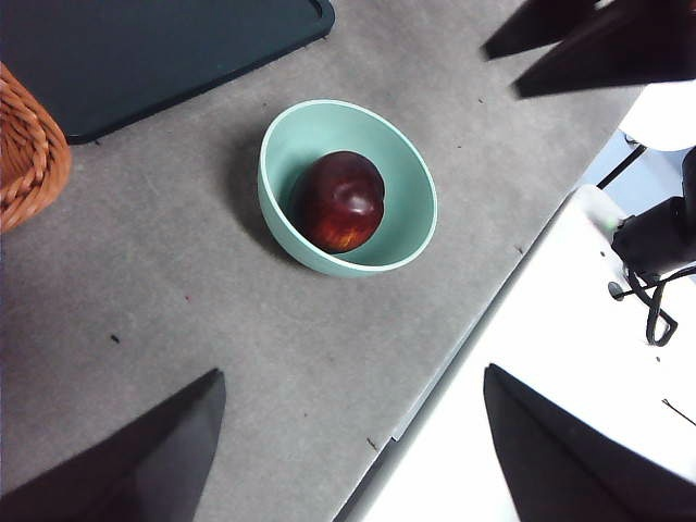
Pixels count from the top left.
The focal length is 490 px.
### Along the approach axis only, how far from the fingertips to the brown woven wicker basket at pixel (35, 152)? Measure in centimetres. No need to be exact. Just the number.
12

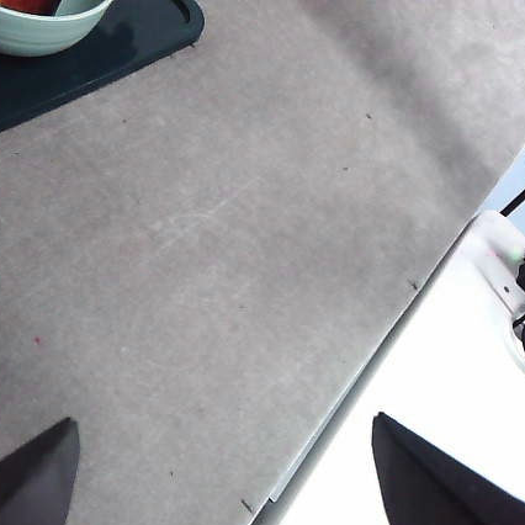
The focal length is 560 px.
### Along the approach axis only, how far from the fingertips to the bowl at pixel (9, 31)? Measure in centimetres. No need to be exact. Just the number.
23

